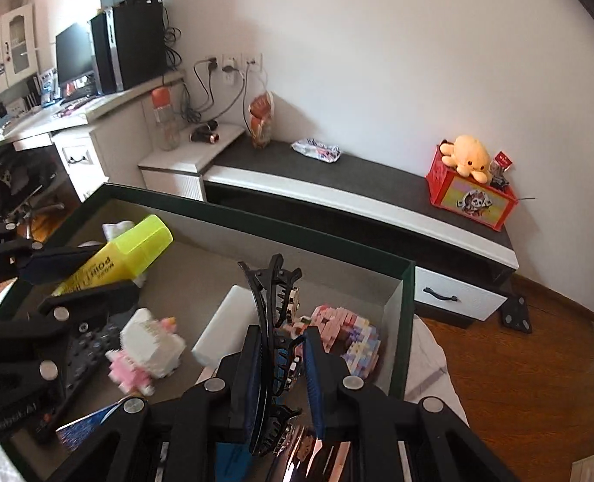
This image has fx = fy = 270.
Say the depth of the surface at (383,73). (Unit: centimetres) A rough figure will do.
The camera is 79 centimetres from the surface at (383,73).
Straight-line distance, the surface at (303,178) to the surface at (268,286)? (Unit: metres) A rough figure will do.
Approximately 0.80 metres.
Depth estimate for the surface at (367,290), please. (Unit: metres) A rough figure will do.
Somewhere near 0.19 metres.
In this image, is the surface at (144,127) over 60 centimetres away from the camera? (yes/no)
yes
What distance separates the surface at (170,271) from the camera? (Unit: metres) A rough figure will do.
That's 0.21 metres.
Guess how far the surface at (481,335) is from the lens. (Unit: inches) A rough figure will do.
About 37 inches from the camera.
